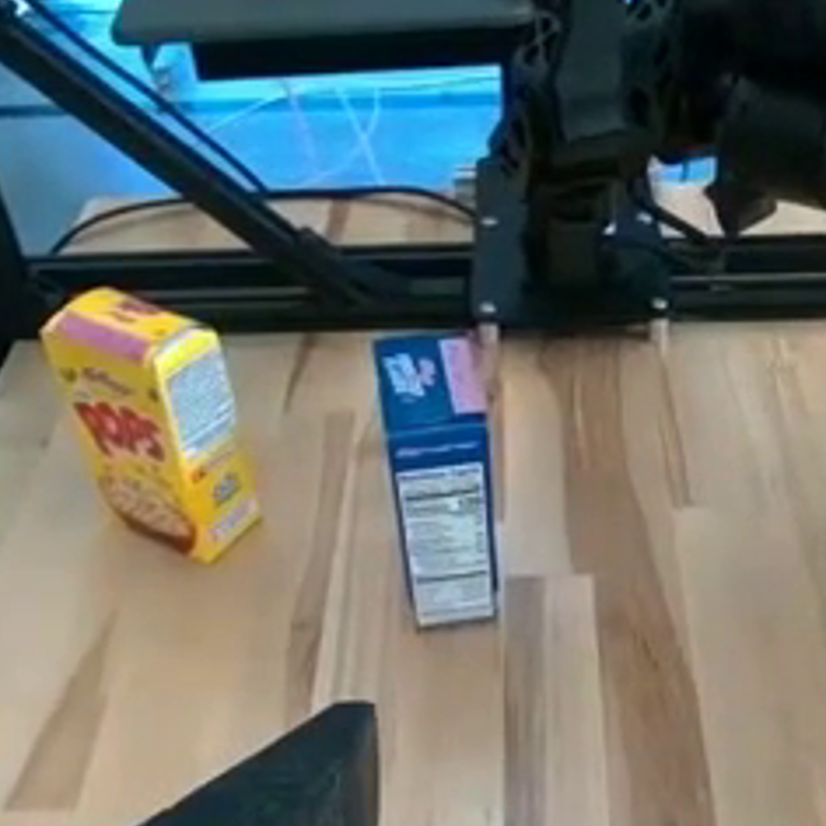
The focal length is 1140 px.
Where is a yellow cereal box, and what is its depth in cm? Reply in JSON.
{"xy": [138, 358], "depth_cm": 50.1}
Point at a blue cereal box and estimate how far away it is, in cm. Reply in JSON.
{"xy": [425, 362], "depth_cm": 49.7}
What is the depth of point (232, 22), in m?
0.954
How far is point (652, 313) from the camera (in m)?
0.723
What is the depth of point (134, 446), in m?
0.547
